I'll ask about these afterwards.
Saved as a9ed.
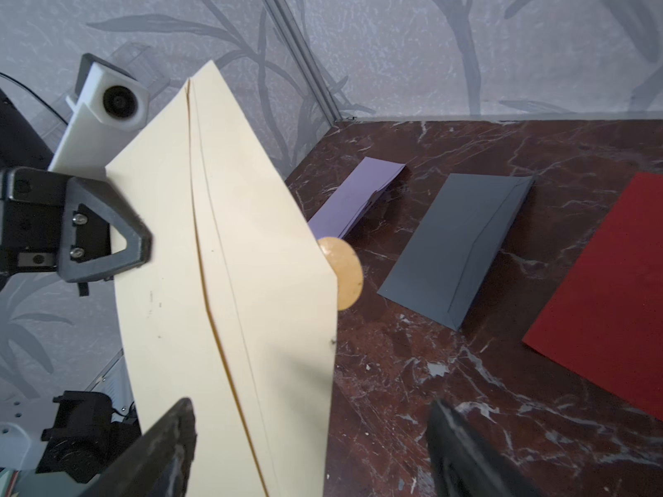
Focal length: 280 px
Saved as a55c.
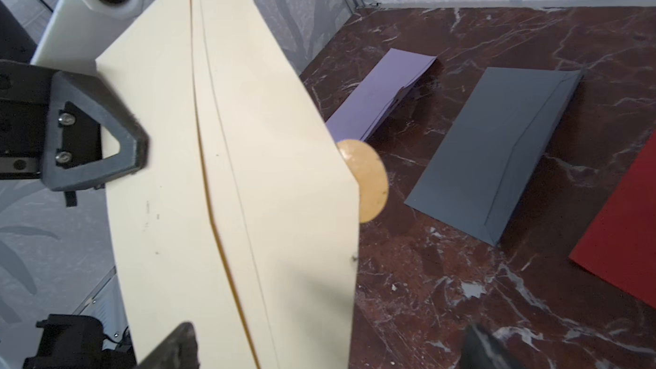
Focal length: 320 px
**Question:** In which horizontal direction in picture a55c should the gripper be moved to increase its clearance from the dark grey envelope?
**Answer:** left

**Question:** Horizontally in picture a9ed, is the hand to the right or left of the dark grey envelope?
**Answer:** left

